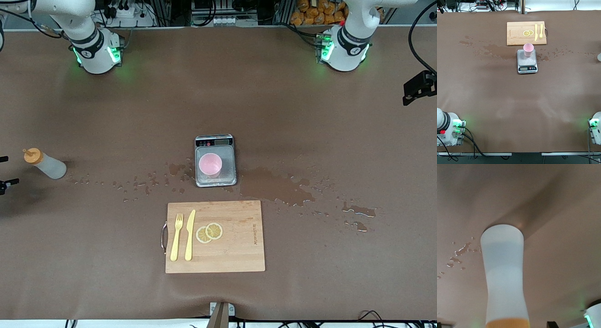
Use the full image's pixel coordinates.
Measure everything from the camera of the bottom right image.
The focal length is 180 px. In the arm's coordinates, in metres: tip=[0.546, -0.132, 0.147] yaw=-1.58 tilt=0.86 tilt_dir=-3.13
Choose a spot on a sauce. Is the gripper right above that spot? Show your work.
Sauce: at (503, 281)
Spot straight below the gripper: (494, 212)
Error right in the image ≈ 0.009 m
Error up in the image ≈ -0.036 m
Image right, in the arm's axes = (cos(yaw), sin(yaw)) = (cos(-1.58), sin(-1.58)) = (-0.009, -1.000)
Image up, in the arm's axes = (-sin(yaw), cos(yaw)) = (1.000, -0.009)
Move = error right * image right + error up * image up = 0.009 * (-0.009, -1.000) + (-0.036) * (1.000, -0.009) = (-0.036, -0.009) m
Target = tip + move = (0.546, -0.132) + (-0.036, -0.009) = (0.510, -0.141) m
Length of the move = sqrt((-0.036)^2 + (-0.009)^2) = 0.037 m
Lined up (within 0.02 m)? 0.037 >= 0.02, so no
